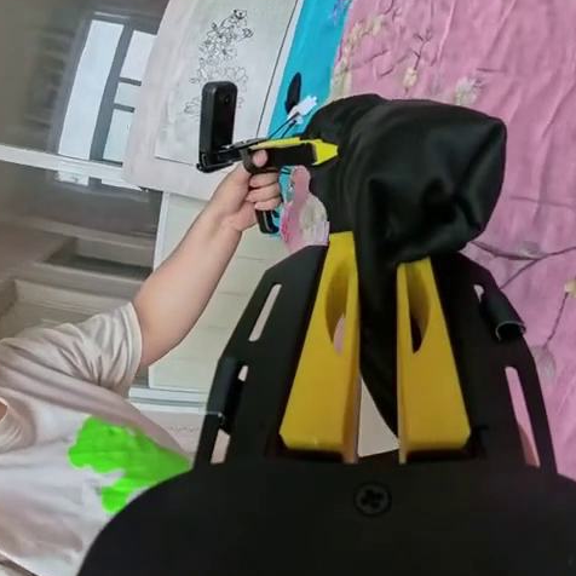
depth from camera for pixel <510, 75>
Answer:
About 8.9 inches.
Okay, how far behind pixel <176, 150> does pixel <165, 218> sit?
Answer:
About 8.5 inches.
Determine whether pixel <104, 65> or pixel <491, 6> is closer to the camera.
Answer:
Pixel <491, 6>.
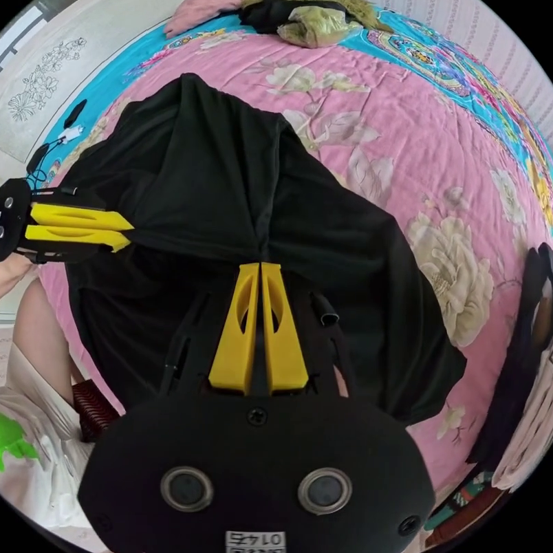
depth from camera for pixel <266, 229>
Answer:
About 8.7 inches.
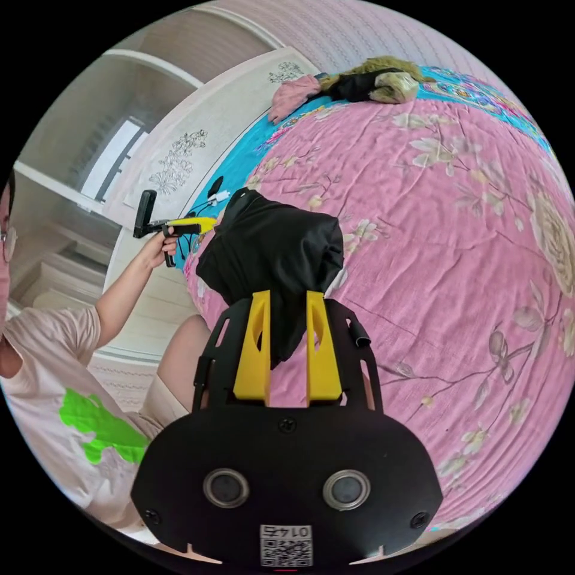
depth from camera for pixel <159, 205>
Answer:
About 30.8 inches.
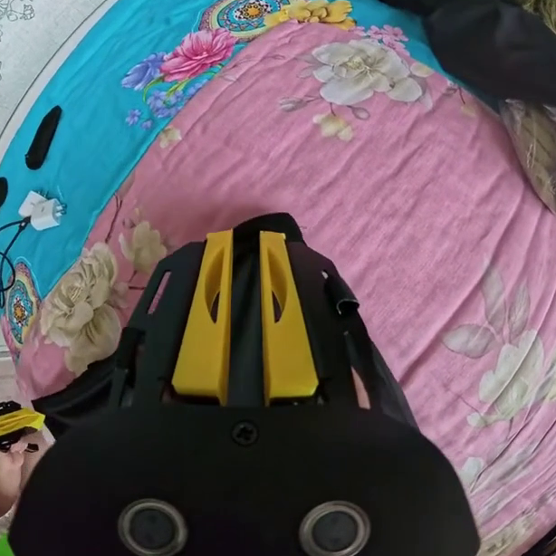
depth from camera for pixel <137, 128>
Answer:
About 12.5 inches.
